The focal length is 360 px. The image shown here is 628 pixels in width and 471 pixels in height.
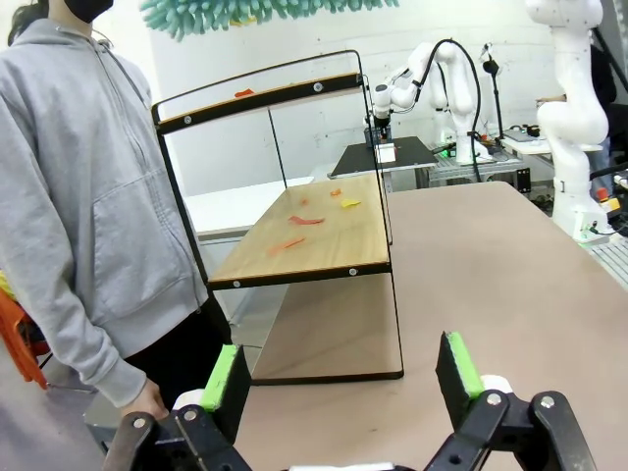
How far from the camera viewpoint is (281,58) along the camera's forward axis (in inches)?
127.23

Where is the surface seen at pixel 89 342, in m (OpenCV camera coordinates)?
(-0.293, 0.133, 0.386)

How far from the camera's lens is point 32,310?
1.117 ft

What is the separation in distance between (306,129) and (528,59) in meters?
2.47

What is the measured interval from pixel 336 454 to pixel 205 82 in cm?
252.9

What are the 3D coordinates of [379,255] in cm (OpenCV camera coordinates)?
(6.6, 1.5, 36.0)

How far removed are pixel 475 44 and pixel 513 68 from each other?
469 millimetres

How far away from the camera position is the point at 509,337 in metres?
0.42

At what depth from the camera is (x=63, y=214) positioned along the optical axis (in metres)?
0.41

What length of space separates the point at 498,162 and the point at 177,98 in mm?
1954

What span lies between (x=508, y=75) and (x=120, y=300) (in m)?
3.79

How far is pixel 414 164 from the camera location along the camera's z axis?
1.97 metres

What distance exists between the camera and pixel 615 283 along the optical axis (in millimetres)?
441

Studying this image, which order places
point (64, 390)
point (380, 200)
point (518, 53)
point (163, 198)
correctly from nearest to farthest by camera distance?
point (380, 200), point (163, 198), point (64, 390), point (518, 53)

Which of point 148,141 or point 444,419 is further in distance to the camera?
point 148,141

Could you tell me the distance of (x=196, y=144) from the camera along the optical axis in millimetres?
2135

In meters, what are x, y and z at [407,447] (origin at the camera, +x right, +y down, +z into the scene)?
(0.093, 0.208, 0.308)

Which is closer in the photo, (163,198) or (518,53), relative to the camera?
(163,198)

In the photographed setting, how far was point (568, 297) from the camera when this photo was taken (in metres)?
0.45

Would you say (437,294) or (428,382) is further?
(437,294)

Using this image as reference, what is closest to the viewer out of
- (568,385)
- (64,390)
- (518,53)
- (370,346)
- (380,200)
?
(568,385)

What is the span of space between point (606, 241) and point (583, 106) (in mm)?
387

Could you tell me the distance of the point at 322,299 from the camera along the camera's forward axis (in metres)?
0.61
